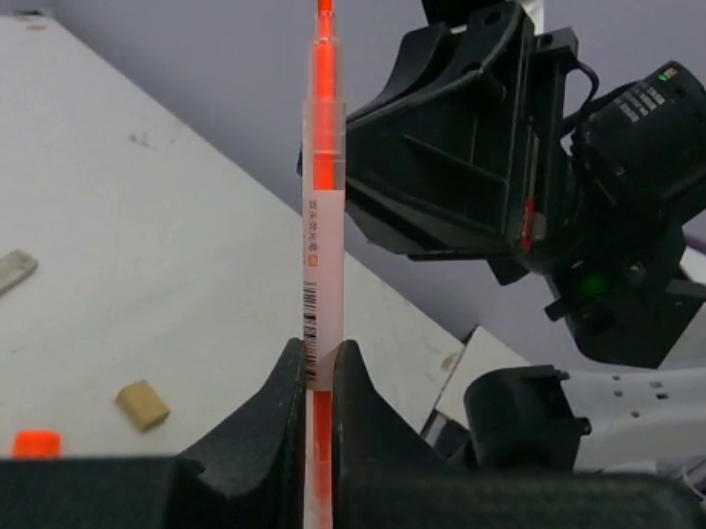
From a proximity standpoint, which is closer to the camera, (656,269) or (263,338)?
(656,269)

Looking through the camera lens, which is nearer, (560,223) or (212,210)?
(560,223)

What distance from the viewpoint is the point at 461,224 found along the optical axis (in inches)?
8.15

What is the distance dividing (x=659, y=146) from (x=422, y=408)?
0.372 metres

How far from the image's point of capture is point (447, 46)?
251 millimetres

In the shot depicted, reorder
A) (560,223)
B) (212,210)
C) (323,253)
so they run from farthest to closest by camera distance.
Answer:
(212,210)
(560,223)
(323,253)

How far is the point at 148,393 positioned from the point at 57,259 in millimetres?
152

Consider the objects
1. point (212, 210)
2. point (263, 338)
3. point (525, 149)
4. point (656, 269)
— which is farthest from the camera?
point (212, 210)

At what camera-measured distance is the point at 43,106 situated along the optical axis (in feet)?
2.109

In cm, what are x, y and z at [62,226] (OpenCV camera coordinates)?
(-25.4, -3.3, 52.2)

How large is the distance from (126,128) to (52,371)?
37.3 centimetres

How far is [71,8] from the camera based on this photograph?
0.835 meters

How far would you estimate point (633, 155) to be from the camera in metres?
0.282

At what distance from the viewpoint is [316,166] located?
0.133 metres

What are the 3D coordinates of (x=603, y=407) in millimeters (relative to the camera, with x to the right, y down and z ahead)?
(175, 100, 413)

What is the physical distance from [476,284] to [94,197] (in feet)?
1.440

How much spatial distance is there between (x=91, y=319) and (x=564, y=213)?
35.9cm

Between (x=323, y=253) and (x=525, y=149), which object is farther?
(x=525, y=149)

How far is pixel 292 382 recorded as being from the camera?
0.387ft

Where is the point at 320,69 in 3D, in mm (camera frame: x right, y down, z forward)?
(-7, -43, 132)

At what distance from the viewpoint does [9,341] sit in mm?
411

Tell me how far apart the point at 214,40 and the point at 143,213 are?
11.54 inches

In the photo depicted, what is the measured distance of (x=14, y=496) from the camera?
0.107 ft
